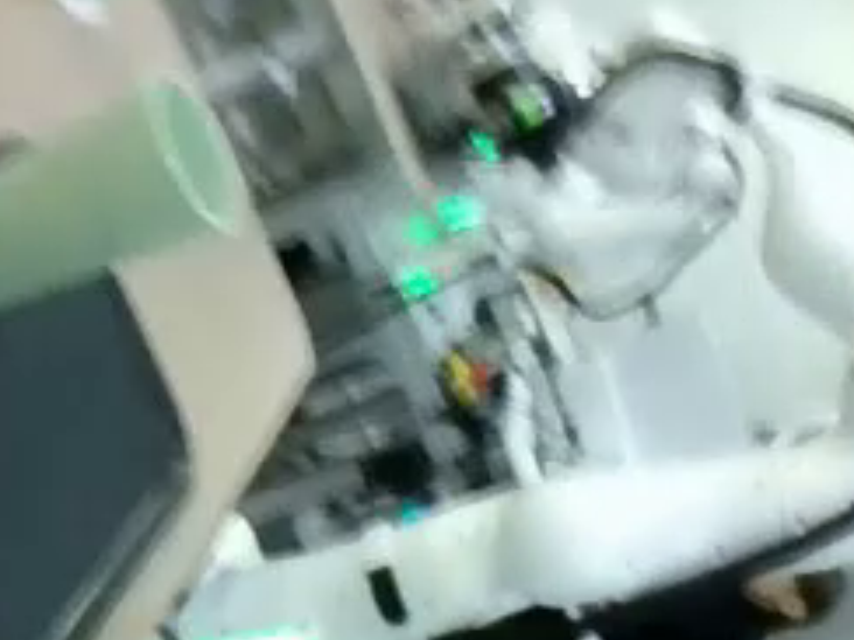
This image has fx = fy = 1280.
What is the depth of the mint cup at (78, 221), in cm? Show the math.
Real size ~ 7.5 cm
Endpoints: (49, 137), (97, 275)
Size in the image = sqrt((97 - 49)**2 + (275 - 137)**2) = 146 px
Depth = focal length * real size / size in the image = 1280 * 7.5 / 146 = 65.8 cm
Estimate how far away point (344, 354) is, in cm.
276.7
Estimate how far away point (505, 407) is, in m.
2.744
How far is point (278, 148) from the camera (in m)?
4.088
